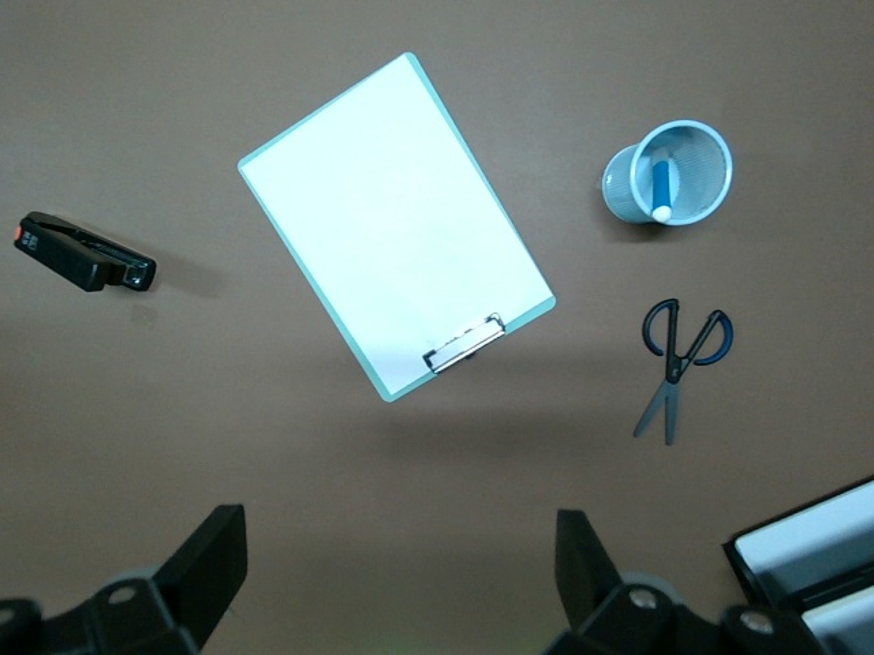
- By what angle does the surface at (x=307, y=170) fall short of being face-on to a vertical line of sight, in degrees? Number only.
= 0
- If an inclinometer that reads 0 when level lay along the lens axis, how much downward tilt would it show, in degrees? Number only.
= 82
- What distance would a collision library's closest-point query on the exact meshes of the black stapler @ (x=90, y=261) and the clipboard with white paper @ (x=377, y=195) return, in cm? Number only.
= 13
